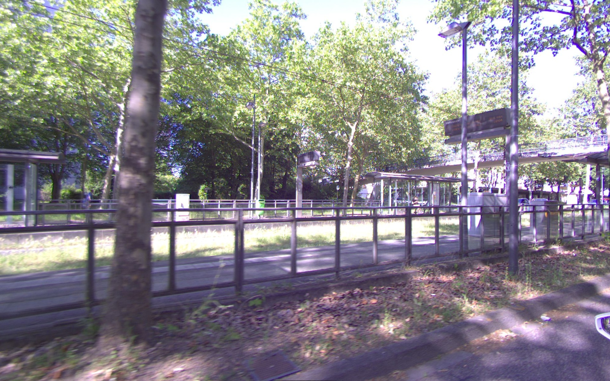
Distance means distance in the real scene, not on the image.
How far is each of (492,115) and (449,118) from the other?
1133 millimetres

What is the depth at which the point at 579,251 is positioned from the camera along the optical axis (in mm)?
6988

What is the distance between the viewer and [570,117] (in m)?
38.4

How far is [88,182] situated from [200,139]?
661 inches

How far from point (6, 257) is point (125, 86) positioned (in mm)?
6459

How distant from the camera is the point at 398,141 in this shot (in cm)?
3081

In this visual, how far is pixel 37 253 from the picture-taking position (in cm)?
654

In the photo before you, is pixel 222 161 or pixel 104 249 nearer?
pixel 104 249

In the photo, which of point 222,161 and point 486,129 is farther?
point 222,161

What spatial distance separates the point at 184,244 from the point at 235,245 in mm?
1311

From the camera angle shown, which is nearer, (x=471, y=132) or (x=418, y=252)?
(x=418, y=252)

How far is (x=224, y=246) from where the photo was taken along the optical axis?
27.5 feet

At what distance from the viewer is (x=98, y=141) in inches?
1031

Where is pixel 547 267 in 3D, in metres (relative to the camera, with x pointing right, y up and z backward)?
(4.43, -1.32, -5.77)

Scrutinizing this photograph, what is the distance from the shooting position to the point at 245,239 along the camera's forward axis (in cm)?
932

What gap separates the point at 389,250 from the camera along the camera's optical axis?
6.38 metres

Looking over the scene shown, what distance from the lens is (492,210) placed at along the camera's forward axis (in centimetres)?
649

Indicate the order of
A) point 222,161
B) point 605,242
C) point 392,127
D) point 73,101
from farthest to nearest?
point 222,161 > point 392,127 > point 73,101 > point 605,242

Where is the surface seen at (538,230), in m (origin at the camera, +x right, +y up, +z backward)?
(5.77, -0.91, -7.82)

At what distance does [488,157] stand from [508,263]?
1327 inches

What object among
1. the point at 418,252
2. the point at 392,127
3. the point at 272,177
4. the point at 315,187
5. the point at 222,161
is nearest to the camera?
the point at 418,252

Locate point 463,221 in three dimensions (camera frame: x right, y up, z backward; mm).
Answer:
(3032, -533, -6074)

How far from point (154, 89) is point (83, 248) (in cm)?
654
